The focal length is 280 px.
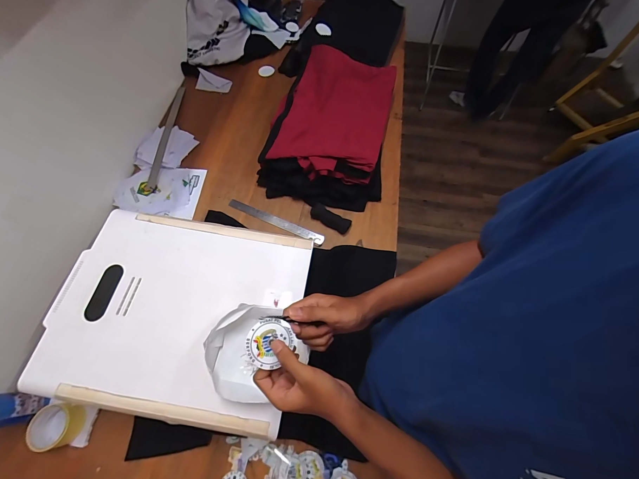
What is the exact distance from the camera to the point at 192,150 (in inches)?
38.51

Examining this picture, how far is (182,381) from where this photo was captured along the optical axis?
530mm

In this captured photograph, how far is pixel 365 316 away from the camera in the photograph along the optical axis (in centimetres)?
42.1

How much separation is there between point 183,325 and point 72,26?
34.57 inches

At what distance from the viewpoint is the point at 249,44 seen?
115.9cm

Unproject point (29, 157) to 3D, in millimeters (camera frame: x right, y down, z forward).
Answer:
(-841, -239, 805)

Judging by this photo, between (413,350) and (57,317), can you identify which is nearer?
(413,350)

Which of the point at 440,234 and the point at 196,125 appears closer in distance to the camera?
the point at 196,125

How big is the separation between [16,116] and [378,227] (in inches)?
41.45

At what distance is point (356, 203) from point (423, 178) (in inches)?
47.69

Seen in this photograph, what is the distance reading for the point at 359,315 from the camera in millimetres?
407

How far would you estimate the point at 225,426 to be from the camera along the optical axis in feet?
1.661

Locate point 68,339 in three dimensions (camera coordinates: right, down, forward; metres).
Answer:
(-0.499, 0.198, 0.551)

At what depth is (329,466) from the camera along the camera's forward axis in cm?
60.0

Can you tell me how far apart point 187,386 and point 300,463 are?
0.306 m

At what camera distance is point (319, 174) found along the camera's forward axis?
806 millimetres

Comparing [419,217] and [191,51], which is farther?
[419,217]

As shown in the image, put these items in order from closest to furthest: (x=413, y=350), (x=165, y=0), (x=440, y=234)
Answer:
1. (x=413, y=350)
2. (x=165, y=0)
3. (x=440, y=234)

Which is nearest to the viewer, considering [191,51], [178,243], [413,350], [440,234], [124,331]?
[413,350]

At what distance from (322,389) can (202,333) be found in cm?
32.3

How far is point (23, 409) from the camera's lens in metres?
0.605

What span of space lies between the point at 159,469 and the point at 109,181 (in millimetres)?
883

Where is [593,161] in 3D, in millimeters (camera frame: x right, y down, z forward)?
(254, -73, 258)
